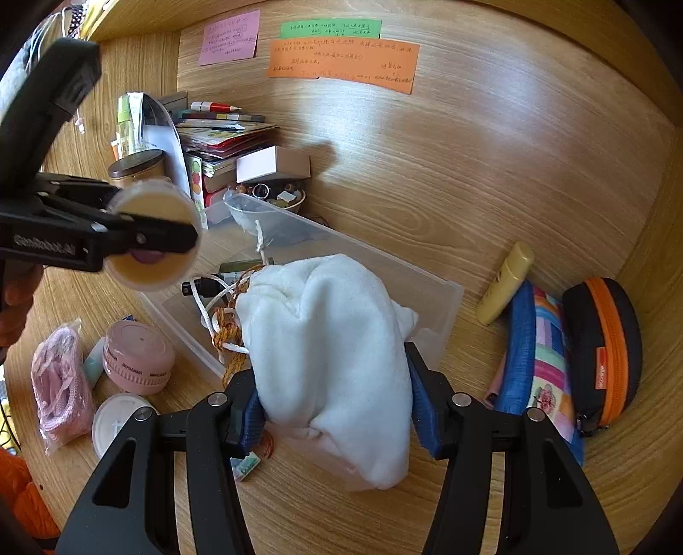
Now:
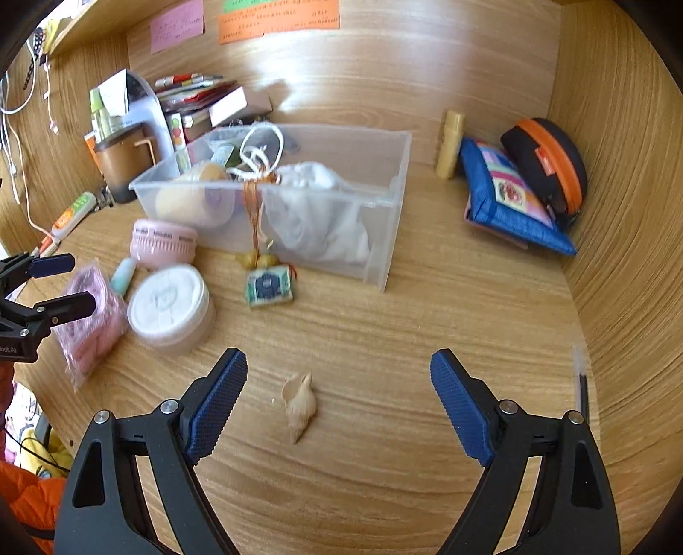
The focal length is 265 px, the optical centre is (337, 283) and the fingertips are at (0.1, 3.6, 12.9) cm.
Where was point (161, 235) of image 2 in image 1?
[130, 369]
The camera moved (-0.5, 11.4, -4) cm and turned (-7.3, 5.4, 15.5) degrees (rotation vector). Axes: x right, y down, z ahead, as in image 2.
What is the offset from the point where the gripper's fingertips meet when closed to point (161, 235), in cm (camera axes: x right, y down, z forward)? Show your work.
Same point in image 1: (130, 369)
Lens distortion: too large to triangulate
Depth ≈ 16.4 cm
Right of the camera ≈ -13.3 cm
Down from the camera ≈ -3.6 cm
From the fingertips = (right, down, depth) - fingertips = (-13.3, -3.6, 16.4) - (0.1, 3.6, 12.9) = (-13.4, -7.2, 3.5) cm
If I closed now, would that point be between the fingertips? no
